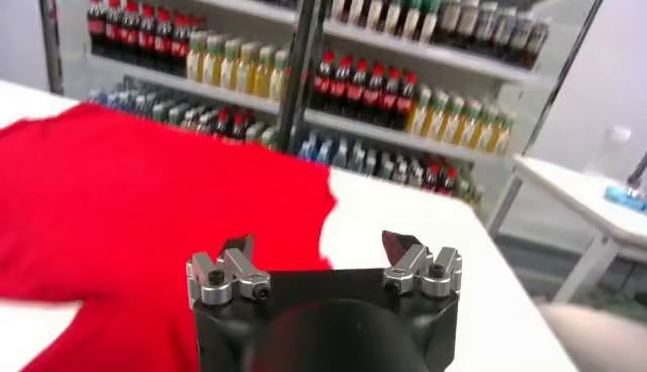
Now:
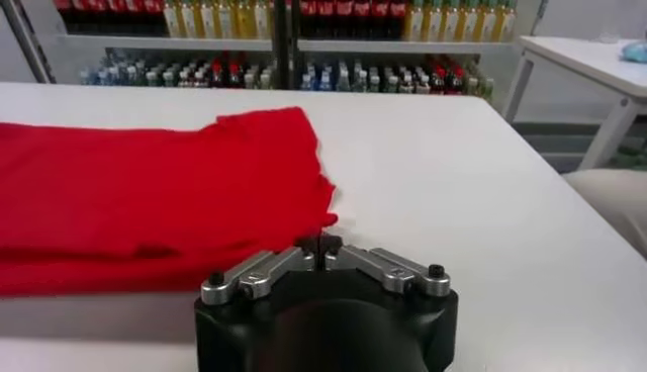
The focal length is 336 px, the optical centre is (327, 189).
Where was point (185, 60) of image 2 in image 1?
[195, 102]
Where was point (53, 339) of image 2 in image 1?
out of view
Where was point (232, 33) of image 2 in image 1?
[245, 89]
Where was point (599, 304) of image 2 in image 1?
out of view
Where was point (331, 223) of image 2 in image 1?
hidden
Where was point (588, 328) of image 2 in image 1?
out of view
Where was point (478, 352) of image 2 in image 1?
out of view
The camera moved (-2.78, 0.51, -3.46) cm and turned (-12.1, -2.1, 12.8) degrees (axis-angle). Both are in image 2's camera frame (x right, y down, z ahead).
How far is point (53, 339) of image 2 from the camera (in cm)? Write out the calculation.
In image 1: out of view, so can't triangulate
Estimated depth ~ 26.4 cm
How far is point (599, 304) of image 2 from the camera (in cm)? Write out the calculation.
In image 1: out of view, so can't triangulate
Estimated depth ~ 30.1 cm
